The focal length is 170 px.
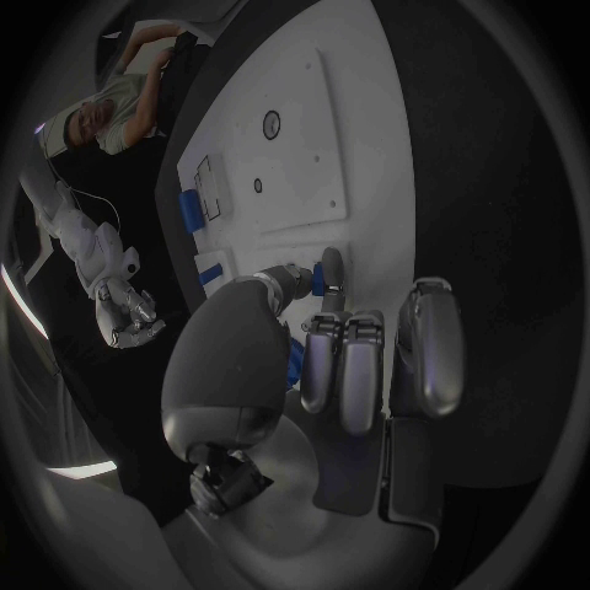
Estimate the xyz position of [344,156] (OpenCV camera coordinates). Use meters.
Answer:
(0.035, -0.083, 0.105)

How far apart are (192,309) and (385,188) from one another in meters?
0.682

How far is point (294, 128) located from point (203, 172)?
5.80 inches

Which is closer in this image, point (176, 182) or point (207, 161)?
point (207, 161)

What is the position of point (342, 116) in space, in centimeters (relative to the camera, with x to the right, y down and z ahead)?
(3.2, -10.5, 9.2)

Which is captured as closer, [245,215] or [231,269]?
[245,215]

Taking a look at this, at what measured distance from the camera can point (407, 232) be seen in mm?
100

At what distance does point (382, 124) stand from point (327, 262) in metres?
0.092

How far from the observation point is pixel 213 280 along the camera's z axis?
293 millimetres

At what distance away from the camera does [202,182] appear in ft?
0.643

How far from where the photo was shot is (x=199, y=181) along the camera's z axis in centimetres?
20.2

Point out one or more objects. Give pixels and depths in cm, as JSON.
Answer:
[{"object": "board", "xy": [289, 171], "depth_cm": 12.7}, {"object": "small blue peg", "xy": [320, 279], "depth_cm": 13.9}]

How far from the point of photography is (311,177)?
11.9 centimetres

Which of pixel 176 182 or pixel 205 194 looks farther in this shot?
pixel 176 182

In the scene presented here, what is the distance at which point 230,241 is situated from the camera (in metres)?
0.233

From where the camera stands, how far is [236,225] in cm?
21.1

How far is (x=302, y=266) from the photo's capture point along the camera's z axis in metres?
0.158

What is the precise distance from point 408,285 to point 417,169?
6.9cm
